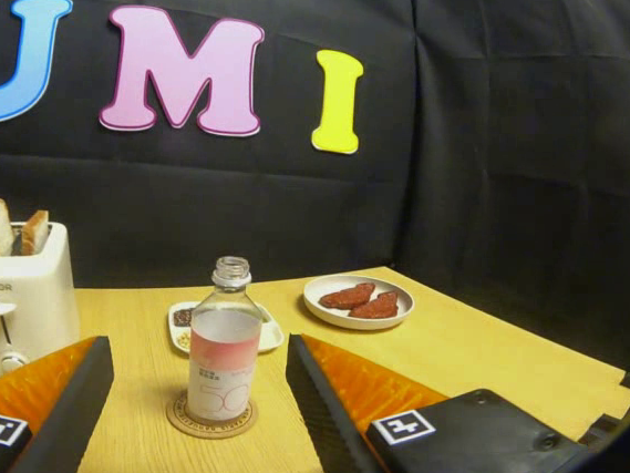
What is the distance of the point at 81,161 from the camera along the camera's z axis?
531mm

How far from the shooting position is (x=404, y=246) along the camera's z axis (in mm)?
1232

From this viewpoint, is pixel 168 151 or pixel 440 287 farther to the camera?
pixel 440 287

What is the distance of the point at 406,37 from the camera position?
1.041 m

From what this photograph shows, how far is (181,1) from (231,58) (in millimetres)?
182

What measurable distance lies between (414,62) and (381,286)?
34.75 inches

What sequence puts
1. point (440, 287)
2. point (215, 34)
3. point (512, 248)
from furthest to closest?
point (440, 287)
point (512, 248)
point (215, 34)

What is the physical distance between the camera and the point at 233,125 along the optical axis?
70.4cm

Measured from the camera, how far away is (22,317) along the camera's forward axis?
0.251m

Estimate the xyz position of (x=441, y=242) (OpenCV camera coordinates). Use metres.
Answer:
(0.417, 0.030, 1.141)

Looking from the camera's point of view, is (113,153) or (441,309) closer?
(113,153)

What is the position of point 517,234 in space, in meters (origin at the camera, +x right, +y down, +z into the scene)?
(0.616, 0.015, 0.964)

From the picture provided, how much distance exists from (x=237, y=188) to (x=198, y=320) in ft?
1.748

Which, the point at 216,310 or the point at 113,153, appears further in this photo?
the point at 113,153

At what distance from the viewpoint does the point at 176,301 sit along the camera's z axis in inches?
21.86

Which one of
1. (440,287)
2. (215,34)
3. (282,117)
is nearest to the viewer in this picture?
(215,34)

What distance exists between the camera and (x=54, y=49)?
1.419ft

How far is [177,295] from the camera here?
582 mm

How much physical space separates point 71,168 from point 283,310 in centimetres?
47.5

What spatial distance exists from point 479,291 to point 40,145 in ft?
3.994

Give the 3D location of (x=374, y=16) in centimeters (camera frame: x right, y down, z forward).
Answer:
(24.2, -74.9, 92.1)

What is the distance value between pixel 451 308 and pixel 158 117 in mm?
704

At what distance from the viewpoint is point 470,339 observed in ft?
1.782
